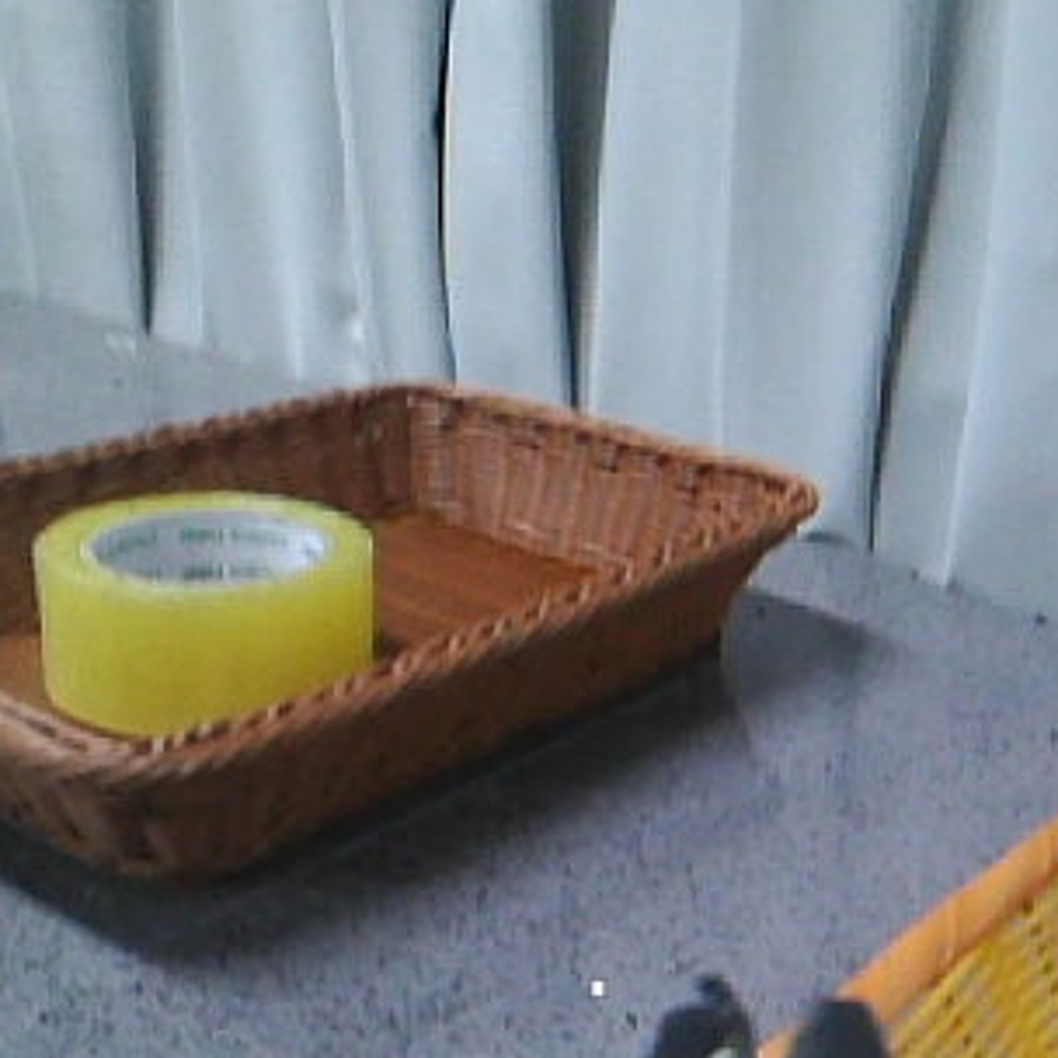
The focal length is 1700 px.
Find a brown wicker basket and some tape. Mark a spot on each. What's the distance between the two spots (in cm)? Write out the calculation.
Brown wicker basket: pixel (614, 523), depth ~ 72.6 cm
Tape: pixel (189, 607), depth ~ 54.0 cm
Offset across the image ~ 12.6 cm
Depth offset = 72.6 - 54.0 = 18.6 cm
Distance = sqrt(offset across the image**2 + depth offset**2) = sqrt(12.6**2 + 18.6**2) = 22.5 cm
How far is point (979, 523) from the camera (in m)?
0.755
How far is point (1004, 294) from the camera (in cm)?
70.6
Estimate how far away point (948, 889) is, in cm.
53.4
